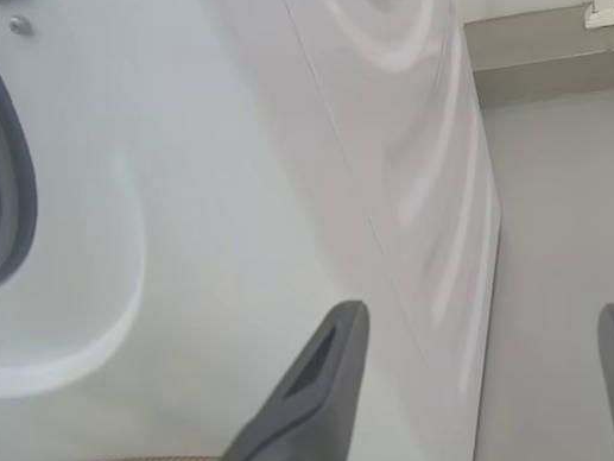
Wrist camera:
<question>how far away is the spot at (26, 235) from the camera in this shot</question>
<answer>around 38.7 centimeters</answer>
<question>What distance separates the spot at (115, 285) from the camera?</question>
<answer>around 38.0 centimeters</answer>
<question>Looking at this photo, what's the depth of the spot at (508, 158)?</question>
<answer>around 89.5 centimeters</answer>
<question>Can you measure the spot at (544, 345) to the spot at (99, 35)?</question>
<answer>around 49.9 centimeters</answer>
<question>So how far away from us is the spot at (190, 156) in this picture?</question>
<answer>around 27.8 centimeters</answer>
<question>How far away from the viewer does the spot at (544, 345) sit?</question>
<answer>around 58.2 centimeters</answer>
